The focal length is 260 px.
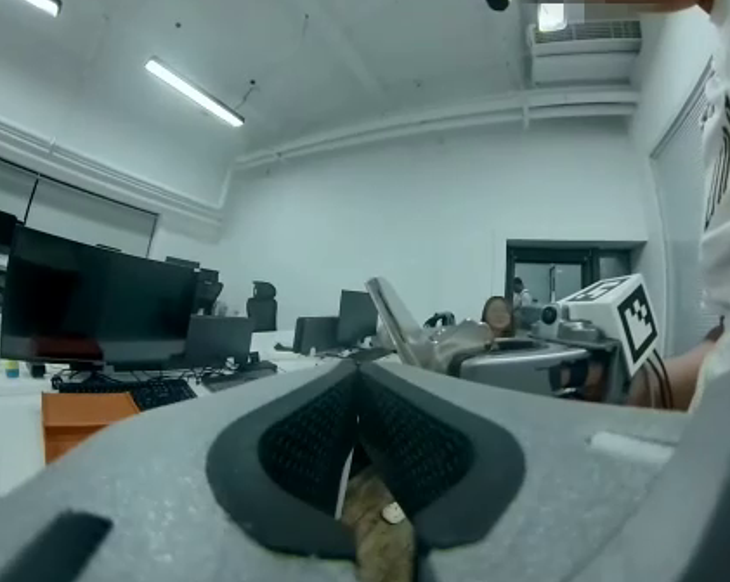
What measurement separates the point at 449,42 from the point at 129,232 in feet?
15.593

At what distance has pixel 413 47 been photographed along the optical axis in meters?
1.792

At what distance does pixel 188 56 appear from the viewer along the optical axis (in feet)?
6.073

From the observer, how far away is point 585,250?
1925 mm

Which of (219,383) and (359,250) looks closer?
(219,383)

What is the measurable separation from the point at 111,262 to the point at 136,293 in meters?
0.132

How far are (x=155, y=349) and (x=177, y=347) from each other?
90 mm

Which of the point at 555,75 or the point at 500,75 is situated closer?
the point at 555,75

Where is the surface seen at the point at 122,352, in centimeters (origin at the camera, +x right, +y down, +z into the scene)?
(-79.2, 24.3, 68.9)

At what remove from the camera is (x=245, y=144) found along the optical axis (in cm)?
373.5

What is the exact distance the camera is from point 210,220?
3.871m

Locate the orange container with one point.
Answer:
[82,423]

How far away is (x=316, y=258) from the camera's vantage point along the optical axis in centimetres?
301.9

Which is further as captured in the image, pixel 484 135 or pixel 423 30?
pixel 484 135

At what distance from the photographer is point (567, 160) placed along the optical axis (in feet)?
6.141

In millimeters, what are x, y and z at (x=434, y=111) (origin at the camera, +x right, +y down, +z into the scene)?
(660, -1619, 2000)

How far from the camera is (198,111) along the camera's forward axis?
9.372 feet

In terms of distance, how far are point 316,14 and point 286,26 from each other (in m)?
0.398
